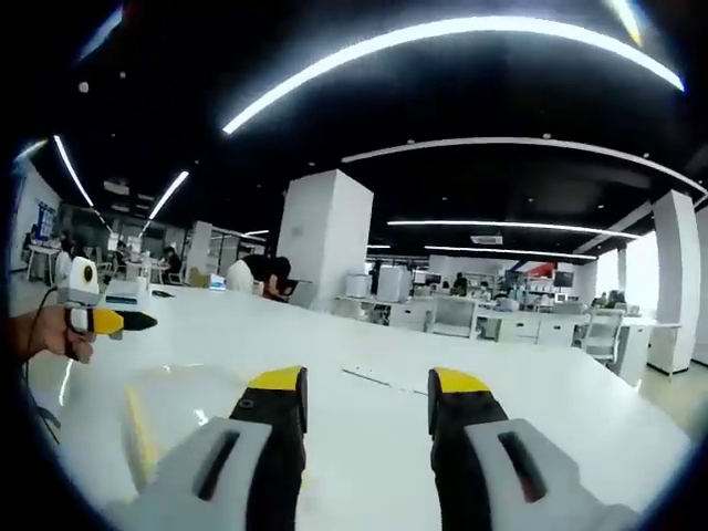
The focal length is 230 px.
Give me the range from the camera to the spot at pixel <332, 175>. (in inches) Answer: ~129.7 in.
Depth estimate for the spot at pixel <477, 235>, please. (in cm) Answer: ~490.2 cm.
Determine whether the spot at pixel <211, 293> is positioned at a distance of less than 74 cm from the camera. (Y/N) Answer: N.
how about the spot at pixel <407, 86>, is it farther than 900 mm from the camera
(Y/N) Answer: Y.
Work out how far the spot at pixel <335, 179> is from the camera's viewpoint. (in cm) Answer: ~325.5 cm.
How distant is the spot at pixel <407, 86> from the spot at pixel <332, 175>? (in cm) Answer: ~184.0 cm.
